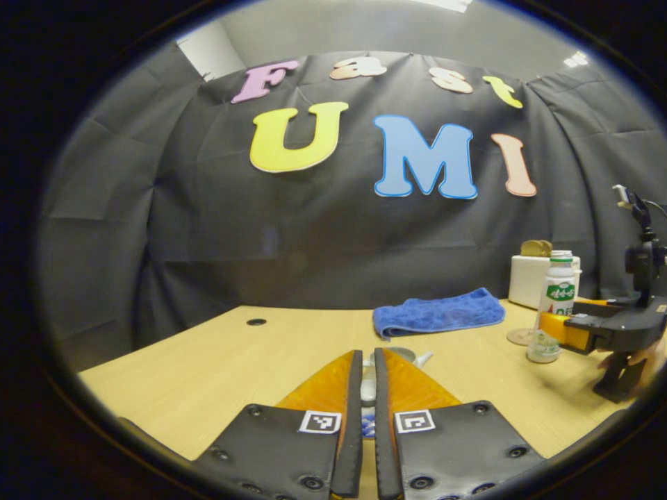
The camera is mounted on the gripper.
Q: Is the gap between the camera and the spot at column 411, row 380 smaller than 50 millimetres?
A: no
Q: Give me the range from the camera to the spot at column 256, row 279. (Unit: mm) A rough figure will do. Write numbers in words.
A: six hundred seventy-eight millimetres
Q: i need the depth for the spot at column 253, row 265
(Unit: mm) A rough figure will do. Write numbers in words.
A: six hundred sixty-nine millimetres
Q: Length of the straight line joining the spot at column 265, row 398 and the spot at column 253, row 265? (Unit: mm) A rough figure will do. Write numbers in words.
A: four hundred ninety-four millimetres
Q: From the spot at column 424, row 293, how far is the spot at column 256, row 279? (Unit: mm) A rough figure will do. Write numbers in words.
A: five hundred twenty-seven millimetres
